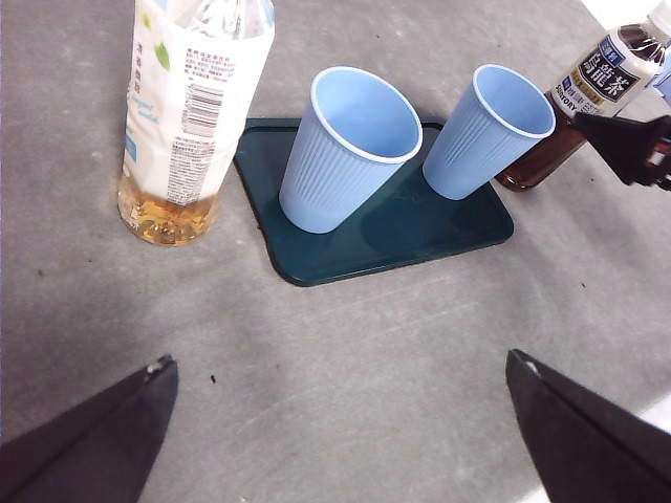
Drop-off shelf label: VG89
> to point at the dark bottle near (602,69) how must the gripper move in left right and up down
right 21.9 cm; up 7.4 cm
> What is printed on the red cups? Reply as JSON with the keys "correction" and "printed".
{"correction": "The cups are light blue, not red.", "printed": "No printing can be seen on them."}
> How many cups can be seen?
There are two cups in view.
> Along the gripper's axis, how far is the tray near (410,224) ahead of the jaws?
about 31.5 cm
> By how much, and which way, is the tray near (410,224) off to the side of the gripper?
right 6.1 cm
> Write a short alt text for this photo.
Cups on a tray and two drink bottles sit on a grey surface, seen from a robot's gripper camera.
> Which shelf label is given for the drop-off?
The drop-off shelf label is VG89.
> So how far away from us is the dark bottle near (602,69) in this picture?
about 40.6 cm
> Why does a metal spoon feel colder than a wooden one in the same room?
Metal conducts heat away from your hand faster than wood does, so it feels colder.
